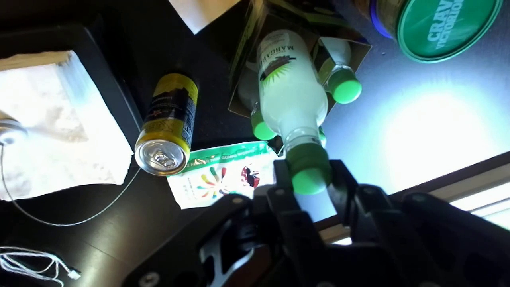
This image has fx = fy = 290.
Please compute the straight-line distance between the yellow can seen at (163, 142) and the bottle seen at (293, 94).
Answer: About 161 mm
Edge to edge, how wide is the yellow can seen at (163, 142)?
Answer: About 52 mm
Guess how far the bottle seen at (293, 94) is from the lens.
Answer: About 197 mm
